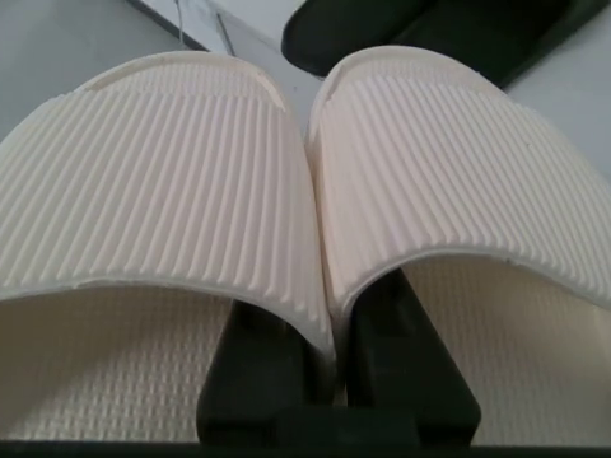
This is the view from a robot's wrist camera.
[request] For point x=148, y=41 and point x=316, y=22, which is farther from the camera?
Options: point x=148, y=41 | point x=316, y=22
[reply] point x=148, y=41
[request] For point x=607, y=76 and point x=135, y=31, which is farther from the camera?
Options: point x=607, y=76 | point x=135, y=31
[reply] point x=135, y=31
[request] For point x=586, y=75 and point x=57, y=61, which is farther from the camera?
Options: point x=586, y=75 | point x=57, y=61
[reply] point x=57, y=61
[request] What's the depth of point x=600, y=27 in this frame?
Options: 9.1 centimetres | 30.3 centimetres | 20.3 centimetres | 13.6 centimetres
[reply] 30.3 centimetres
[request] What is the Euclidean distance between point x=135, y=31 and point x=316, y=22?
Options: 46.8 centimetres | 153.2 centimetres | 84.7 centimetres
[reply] 153.2 centimetres
